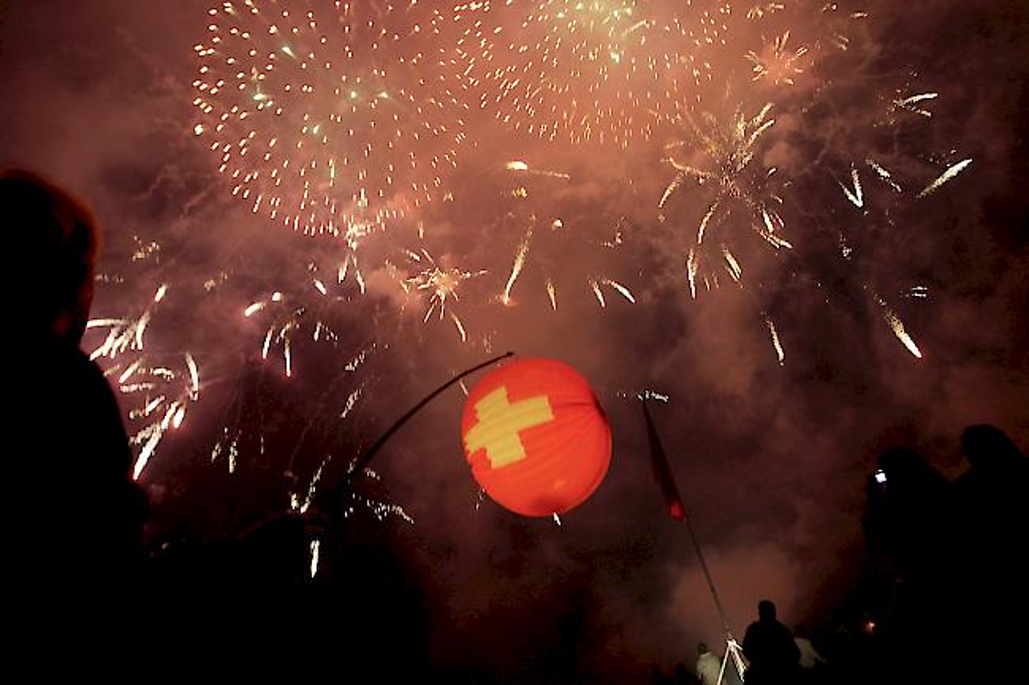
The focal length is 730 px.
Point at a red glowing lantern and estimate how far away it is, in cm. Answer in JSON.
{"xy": [535, 437], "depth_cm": 118.0}
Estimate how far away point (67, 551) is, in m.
0.445
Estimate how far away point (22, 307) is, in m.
0.495
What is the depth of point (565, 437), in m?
1.194
